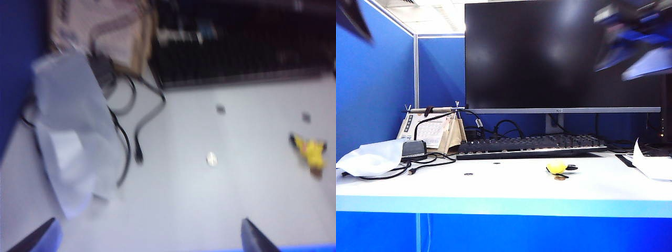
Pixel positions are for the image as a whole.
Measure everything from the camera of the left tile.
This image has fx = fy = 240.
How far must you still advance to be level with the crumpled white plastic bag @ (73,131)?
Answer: Still 24.3 cm.
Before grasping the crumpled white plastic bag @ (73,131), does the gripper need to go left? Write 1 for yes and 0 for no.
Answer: 1
